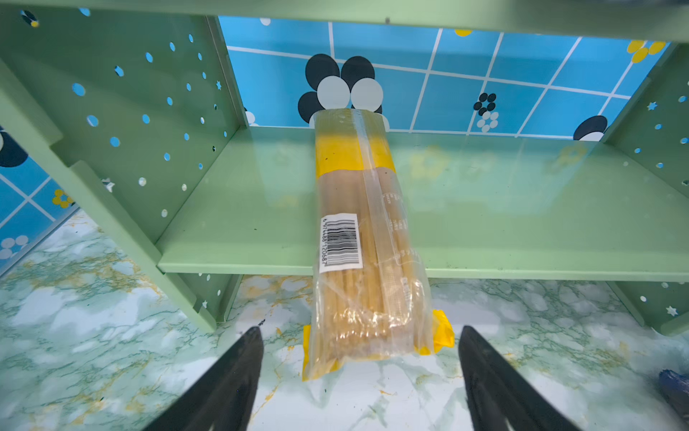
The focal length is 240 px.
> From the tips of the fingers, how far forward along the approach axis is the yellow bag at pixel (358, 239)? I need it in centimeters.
6.0
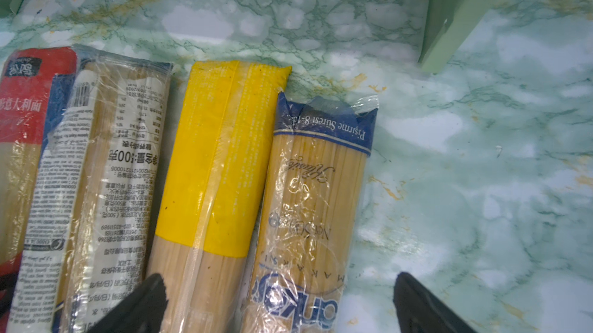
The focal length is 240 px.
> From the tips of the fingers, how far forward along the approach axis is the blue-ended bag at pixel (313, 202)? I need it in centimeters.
6.3
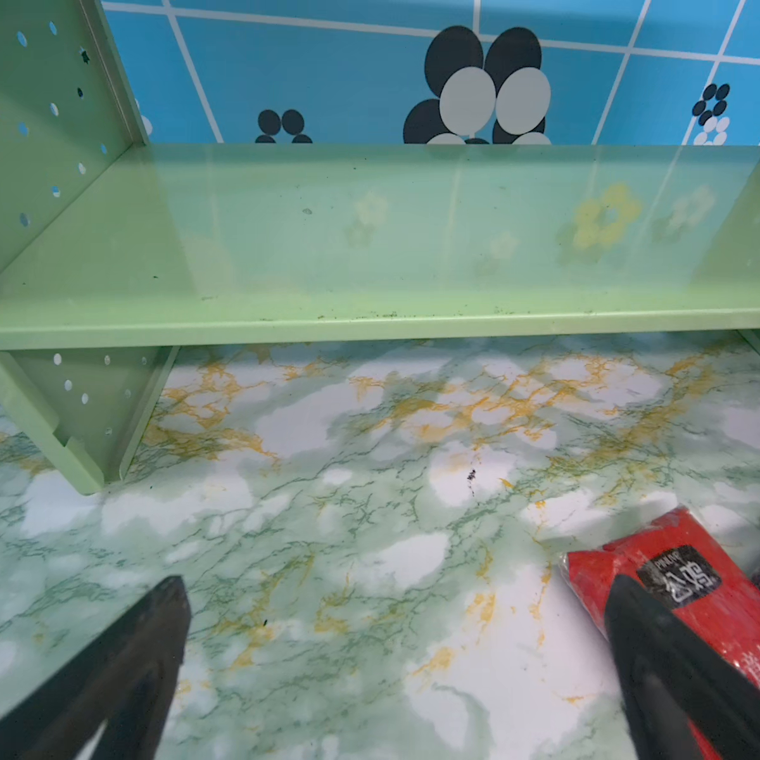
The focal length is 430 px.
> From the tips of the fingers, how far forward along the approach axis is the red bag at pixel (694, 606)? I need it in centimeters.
6.0
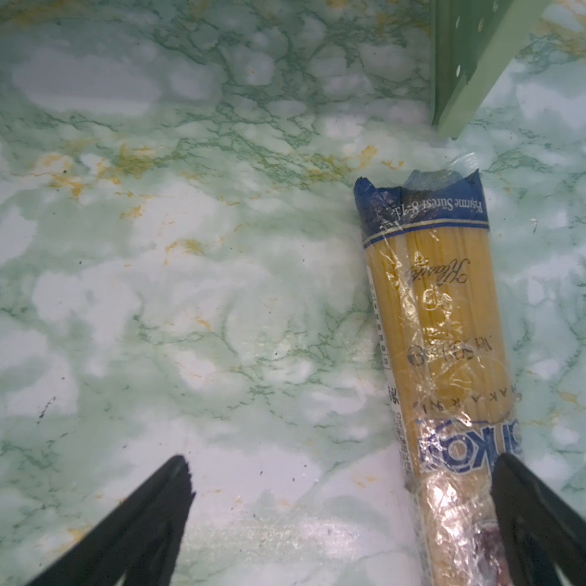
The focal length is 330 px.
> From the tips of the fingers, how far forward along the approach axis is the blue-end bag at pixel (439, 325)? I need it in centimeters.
7.1
